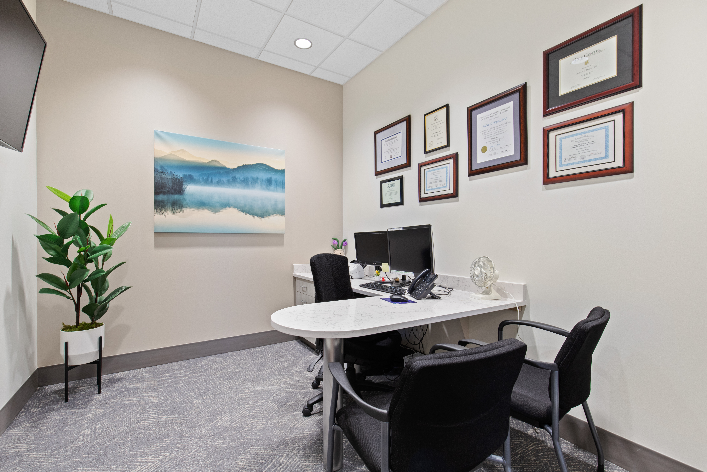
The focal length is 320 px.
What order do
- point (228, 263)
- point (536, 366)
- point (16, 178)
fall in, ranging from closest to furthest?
1. point (536, 366)
2. point (16, 178)
3. point (228, 263)

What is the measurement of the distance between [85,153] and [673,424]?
428 cm

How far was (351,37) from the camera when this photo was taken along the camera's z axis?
3055 millimetres

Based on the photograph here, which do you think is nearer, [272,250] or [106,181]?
[106,181]

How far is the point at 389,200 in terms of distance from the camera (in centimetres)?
322

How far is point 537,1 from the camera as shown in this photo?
2.01 meters

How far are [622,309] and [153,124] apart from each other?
381cm

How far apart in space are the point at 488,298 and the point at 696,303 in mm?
915

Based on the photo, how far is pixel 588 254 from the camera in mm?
1763

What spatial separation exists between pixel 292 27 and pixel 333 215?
78.4 inches

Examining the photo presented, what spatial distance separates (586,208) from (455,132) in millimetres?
1128

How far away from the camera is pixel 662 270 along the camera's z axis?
4.97 feet

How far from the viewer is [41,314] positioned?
255cm

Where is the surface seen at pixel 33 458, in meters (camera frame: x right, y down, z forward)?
(-1.69, 1.17, 1.67)

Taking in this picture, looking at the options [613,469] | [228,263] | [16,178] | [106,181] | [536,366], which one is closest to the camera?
[536,366]

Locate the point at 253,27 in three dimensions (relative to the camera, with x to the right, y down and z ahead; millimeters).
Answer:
(-924, -1932, 2938)

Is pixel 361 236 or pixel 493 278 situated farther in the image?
pixel 361 236

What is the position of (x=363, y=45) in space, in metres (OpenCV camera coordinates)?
(0.10, -1.92, 3.20)

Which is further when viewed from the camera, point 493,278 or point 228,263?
point 228,263

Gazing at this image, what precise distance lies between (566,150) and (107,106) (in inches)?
141

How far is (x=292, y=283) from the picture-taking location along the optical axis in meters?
3.67

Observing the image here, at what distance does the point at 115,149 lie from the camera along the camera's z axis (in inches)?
111

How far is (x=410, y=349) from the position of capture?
2914 mm
